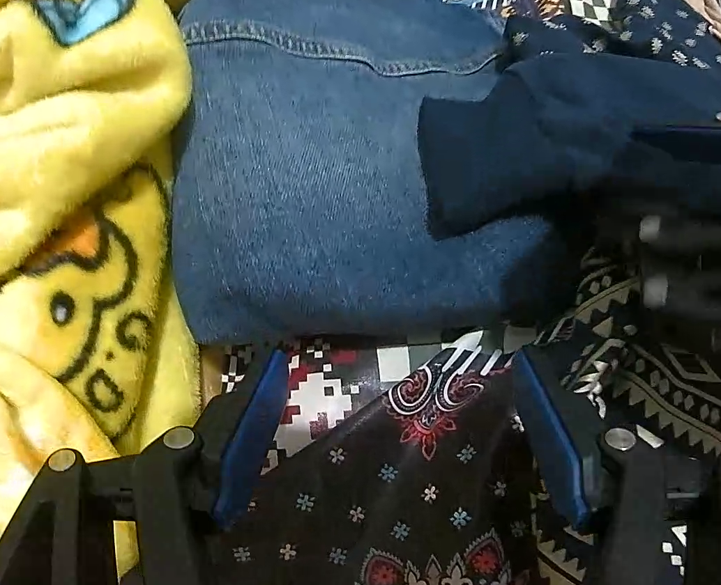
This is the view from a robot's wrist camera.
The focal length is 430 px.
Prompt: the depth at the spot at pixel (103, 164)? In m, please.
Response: It's roughly 0.112 m from the lens.

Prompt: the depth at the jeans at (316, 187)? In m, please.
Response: It's roughly 0.149 m from the lens.

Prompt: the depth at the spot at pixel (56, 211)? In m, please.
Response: It's roughly 0.105 m from the lens.

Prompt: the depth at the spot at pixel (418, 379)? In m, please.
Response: It's roughly 0.152 m from the lens.

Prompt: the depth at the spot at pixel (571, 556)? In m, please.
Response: It's roughly 0.092 m from the lens.

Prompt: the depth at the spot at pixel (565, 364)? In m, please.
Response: It's roughly 0.125 m from the lens.

